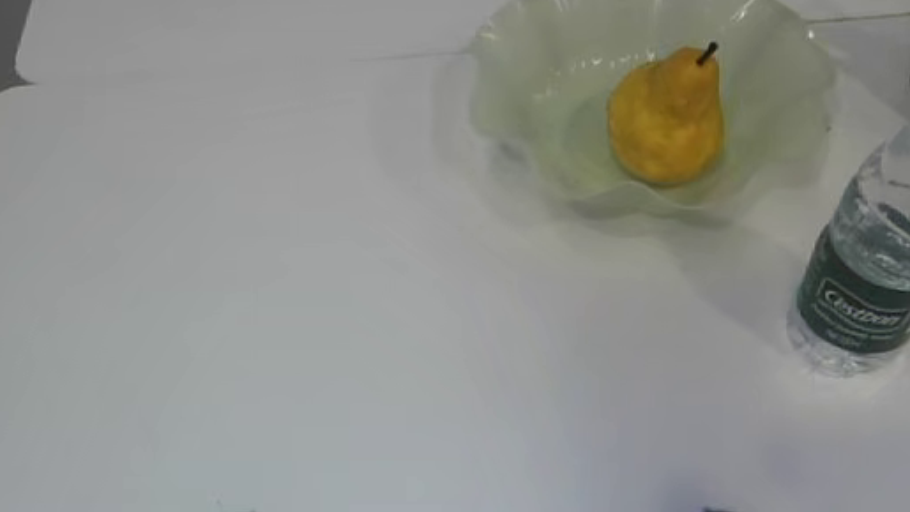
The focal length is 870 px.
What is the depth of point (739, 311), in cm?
48.6
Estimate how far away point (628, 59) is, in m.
0.592
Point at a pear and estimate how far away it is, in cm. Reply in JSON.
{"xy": [663, 110], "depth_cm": 49.3}
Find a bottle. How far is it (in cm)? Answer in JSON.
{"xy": [907, 226], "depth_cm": 37.2}
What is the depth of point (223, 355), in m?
0.485
